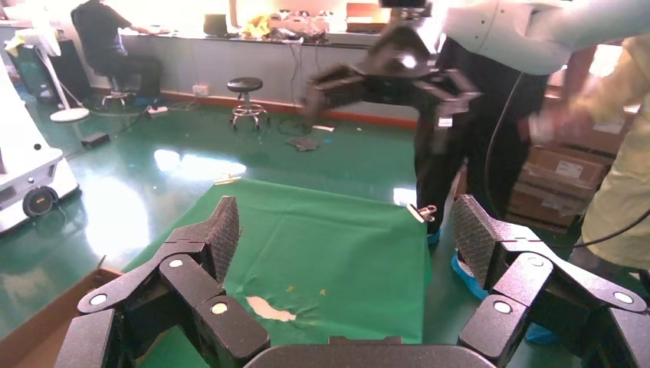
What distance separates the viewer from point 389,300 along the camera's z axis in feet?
2.048

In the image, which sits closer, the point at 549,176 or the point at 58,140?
the point at 549,176

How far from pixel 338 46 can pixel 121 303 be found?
3360 mm

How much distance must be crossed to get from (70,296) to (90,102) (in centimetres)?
423.1

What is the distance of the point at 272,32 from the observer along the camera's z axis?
3.281 metres

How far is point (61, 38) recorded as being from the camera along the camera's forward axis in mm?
3704

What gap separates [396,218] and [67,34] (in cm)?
457.9

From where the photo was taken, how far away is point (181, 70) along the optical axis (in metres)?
3.815

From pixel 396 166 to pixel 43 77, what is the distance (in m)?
3.950

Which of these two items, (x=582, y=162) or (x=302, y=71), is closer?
(x=582, y=162)

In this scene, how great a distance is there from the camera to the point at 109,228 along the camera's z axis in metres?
2.029

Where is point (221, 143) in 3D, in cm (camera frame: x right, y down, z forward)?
(-94.4, -40.3, 302.6)

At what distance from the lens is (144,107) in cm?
380.4

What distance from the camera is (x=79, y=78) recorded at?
157.41 inches

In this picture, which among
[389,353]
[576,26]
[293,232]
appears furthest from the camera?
[293,232]

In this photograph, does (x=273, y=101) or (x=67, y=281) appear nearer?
(x=67, y=281)

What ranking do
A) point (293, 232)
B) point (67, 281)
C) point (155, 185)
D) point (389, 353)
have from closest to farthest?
1. point (389, 353)
2. point (293, 232)
3. point (67, 281)
4. point (155, 185)

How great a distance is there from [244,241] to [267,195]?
18.6cm

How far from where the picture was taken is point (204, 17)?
10.953 ft

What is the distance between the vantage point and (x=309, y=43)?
3.163 meters

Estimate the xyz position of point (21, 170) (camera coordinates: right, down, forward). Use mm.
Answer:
(-1747, -101, 1894)

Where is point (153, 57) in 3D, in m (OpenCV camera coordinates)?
(-1.992, -1.517, 3.829)

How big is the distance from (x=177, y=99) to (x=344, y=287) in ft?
13.256
